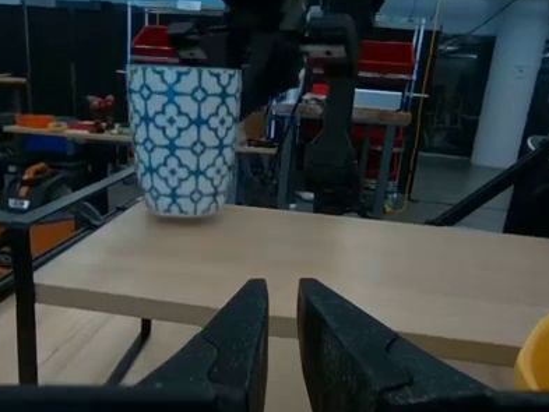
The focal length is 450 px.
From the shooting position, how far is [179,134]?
12.56 inches

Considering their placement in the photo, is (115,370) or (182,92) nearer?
(182,92)

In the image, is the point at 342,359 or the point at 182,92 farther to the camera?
the point at 182,92

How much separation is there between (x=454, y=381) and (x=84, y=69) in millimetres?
4840

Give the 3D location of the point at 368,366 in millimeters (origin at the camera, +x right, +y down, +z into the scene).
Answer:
(13, 23, 65)

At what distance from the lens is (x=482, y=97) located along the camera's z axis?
4551 mm

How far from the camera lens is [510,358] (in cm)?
22.1

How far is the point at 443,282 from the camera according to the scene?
0.287 m

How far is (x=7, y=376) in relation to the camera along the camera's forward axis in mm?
358

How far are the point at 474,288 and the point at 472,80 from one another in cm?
477.9

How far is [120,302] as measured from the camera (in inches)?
9.12

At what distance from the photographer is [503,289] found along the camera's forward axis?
283 mm

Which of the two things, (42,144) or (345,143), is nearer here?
(345,143)

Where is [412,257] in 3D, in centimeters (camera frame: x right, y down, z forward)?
(9.6, 3.6, 32.1)

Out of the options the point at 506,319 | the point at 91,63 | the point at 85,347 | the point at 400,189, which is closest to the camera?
the point at 506,319

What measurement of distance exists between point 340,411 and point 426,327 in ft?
0.555

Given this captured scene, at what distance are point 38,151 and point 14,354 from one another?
10.672ft

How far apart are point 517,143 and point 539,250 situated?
4.694 meters

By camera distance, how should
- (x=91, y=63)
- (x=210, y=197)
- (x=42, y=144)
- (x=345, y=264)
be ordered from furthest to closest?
1. (x=91, y=63)
2. (x=42, y=144)
3. (x=210, y=197)
4. (x=345, y=264)

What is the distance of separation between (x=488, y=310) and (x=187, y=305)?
0.540ft

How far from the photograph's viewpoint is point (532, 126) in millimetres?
4521

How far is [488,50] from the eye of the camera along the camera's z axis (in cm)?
446.3

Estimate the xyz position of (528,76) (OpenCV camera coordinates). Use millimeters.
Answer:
(2371, -1212, 4394)
